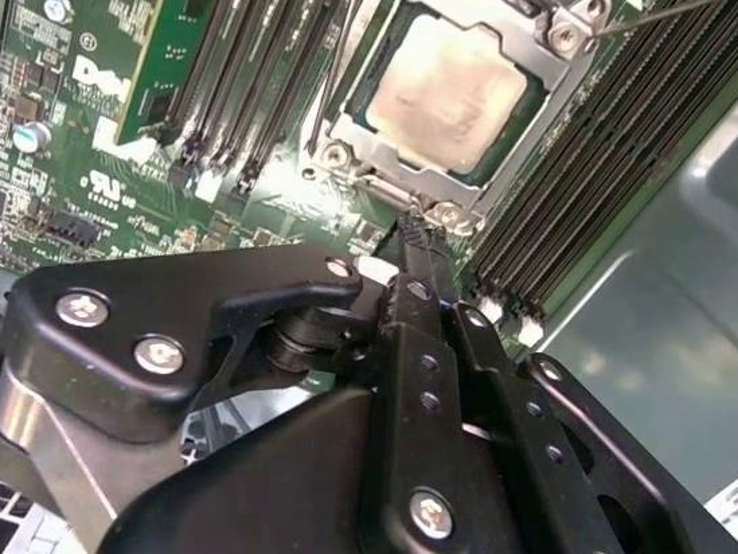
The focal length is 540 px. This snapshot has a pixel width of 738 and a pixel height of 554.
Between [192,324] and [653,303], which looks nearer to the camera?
[192,324]

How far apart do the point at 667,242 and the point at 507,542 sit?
15.4 centimetres

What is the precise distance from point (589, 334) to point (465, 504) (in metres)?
0.159

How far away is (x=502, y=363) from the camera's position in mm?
114

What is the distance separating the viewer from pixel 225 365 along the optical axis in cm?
9.5

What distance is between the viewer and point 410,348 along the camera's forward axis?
9.4 cm

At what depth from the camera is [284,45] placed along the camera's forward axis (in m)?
0.172

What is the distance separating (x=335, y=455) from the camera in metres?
0.072

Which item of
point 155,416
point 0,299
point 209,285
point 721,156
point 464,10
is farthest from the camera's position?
point 0,299

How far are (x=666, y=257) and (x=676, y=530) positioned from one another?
12.5cm

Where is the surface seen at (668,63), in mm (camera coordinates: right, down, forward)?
(100, -71, 176)

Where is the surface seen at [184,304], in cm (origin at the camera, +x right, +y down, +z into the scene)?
(-2.8, 0.4, 8.1)

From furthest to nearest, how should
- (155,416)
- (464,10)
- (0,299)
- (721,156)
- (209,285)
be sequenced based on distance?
(0,299) → (721,156) → (464,10) → (209,285) → (155,416)

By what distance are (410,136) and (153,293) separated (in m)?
0.122

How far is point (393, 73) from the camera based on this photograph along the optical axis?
17.1cm

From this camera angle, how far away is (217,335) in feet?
0.283

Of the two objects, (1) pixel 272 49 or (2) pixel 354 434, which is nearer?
(2) pixel 354 434

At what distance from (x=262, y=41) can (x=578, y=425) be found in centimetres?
14.5

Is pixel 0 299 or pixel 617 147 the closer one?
pixel 617 147

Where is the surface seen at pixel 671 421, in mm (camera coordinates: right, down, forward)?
(90, 43, 156)

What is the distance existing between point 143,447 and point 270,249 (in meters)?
0.050

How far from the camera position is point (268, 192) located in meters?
0.200

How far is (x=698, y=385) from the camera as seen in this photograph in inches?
6.03
